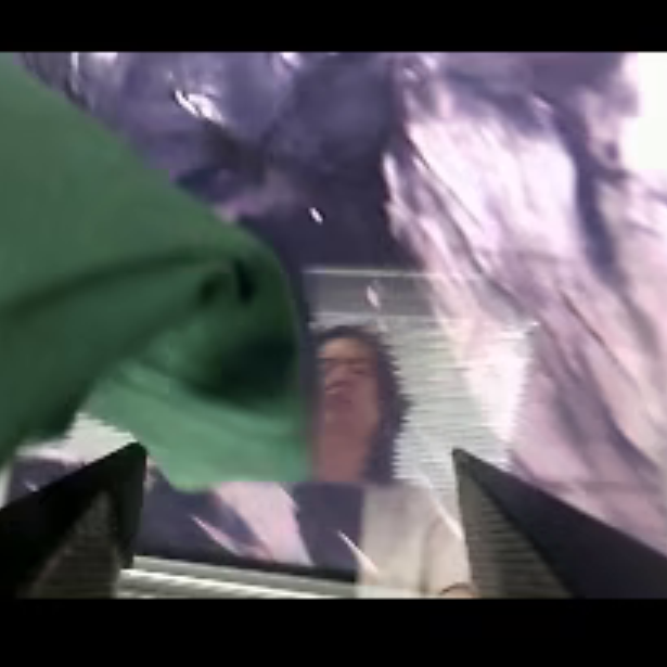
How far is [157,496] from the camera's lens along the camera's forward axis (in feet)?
0.829

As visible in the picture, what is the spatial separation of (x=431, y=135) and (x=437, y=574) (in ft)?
0.520

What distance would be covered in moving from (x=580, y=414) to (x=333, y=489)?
79 mm

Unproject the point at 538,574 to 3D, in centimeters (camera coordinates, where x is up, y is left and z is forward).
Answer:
(-3.9, -3.3, 12.2)

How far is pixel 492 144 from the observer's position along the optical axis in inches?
5.95

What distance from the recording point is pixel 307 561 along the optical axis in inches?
10.37

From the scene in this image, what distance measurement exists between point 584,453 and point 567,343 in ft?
0.128

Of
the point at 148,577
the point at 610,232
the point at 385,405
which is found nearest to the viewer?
the point at 610,232

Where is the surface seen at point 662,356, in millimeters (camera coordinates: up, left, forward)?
(-5, -75, 177)

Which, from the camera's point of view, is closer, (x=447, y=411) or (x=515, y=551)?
(x=515, y=551)

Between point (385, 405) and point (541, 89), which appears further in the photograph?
point (385, 405)

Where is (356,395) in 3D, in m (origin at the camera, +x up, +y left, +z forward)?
(-0.017, -0.006, 0.202)

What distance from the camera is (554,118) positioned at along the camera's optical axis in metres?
0.146

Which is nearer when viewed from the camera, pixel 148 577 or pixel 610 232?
pixel 610 232

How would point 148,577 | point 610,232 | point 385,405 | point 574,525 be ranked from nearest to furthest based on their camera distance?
point 574,525 → point 610,232 → point 385,405 → point 148,577

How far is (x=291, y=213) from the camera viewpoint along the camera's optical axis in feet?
0.551

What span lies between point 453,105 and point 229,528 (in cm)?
16.9

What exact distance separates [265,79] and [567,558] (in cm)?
10.3

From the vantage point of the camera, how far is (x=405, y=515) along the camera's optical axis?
23.4 cm

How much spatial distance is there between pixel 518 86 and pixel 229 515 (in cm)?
16.9

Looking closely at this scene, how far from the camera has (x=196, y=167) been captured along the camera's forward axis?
0.539ft

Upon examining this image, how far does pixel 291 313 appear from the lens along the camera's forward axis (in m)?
0.187

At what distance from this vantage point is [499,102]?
14.6 centimetres
